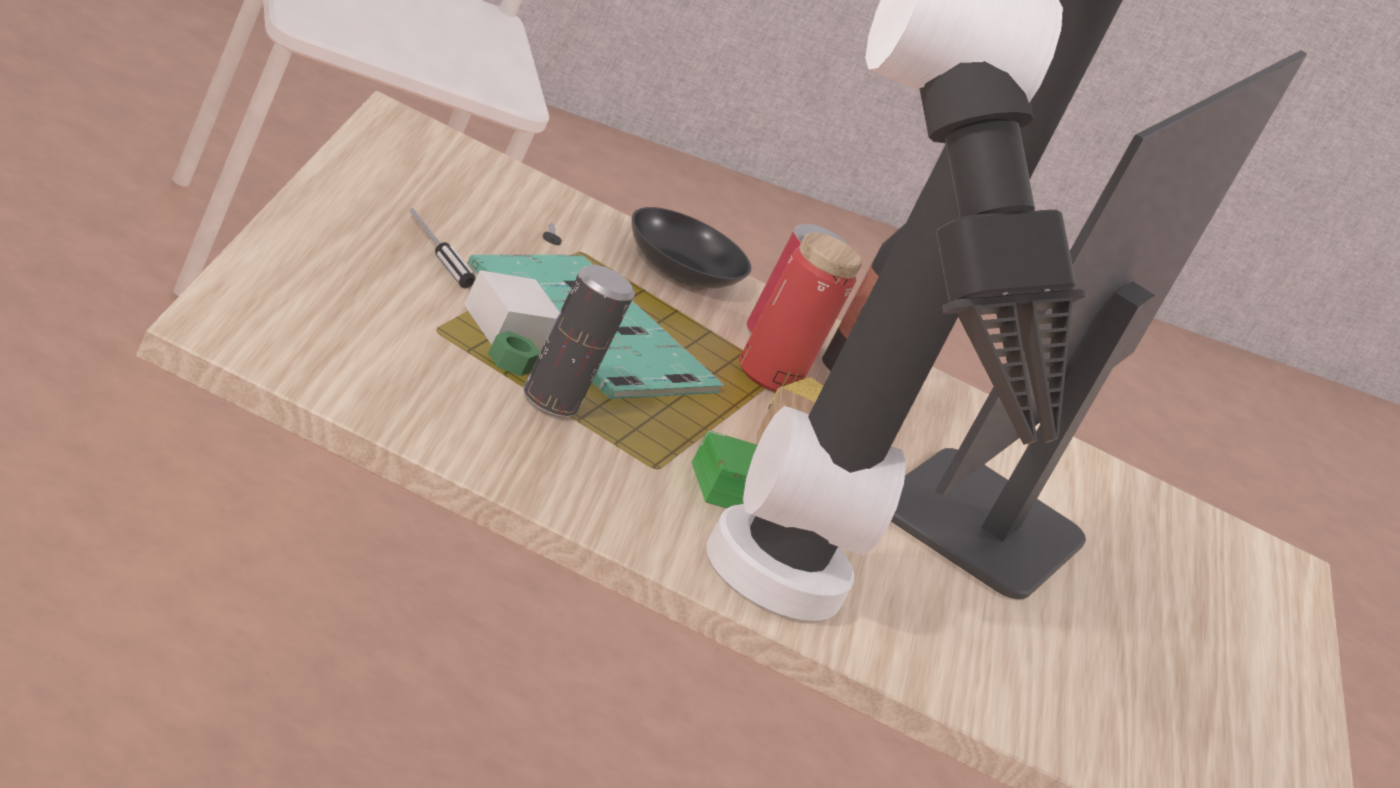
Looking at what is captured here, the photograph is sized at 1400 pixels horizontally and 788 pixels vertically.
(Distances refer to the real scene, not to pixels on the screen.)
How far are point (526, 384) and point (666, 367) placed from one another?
0.21 meters

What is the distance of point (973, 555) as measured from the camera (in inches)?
103.38

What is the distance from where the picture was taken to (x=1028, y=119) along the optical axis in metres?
1.99

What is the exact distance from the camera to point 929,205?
2.28 m

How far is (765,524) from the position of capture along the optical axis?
94.17 inches

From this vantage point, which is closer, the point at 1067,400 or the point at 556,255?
the point at 1067,400

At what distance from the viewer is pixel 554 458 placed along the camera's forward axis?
2449 mm

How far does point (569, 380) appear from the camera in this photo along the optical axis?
2493 mm

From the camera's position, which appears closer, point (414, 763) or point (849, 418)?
point (849, 418)

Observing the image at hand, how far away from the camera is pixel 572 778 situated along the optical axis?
357.8cm

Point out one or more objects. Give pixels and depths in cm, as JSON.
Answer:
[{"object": "jar", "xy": [800, 312], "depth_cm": 272.2}, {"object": "screwdriver", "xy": [449, 257], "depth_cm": 267.4}]

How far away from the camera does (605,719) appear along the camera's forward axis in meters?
3.73

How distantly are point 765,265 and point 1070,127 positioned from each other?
0.83 meters

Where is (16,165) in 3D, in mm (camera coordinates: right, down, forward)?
(-1055, -353, 4353)

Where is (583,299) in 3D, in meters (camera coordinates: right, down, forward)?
(-0.102, -0.083, 2.464)

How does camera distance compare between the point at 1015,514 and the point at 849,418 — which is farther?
the point at 1015,514

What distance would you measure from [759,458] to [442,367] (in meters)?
0.31

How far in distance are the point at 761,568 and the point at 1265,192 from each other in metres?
3.79
